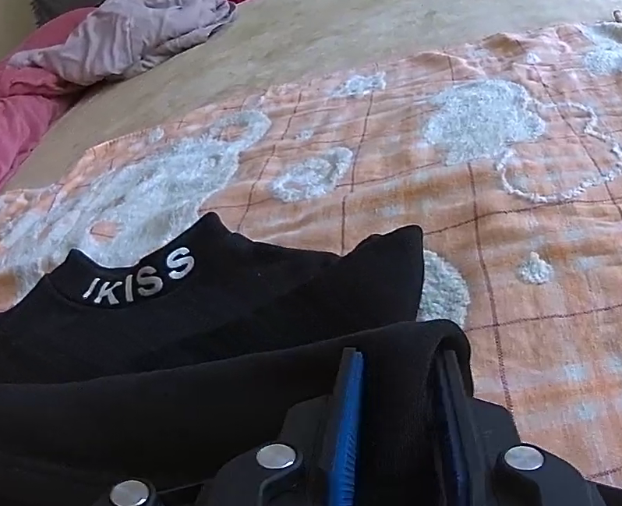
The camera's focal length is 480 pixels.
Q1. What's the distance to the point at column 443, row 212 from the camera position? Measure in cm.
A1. about 26.4 centimeters

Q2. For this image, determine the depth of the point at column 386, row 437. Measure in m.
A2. about 0.105 meters

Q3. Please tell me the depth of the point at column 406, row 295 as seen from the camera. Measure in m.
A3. about 0.197 meters

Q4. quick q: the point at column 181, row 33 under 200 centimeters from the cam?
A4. yes

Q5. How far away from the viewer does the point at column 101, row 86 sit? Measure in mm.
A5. about 1107 millimeters

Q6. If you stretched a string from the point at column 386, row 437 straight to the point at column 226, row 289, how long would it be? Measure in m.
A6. about 0.177 meters

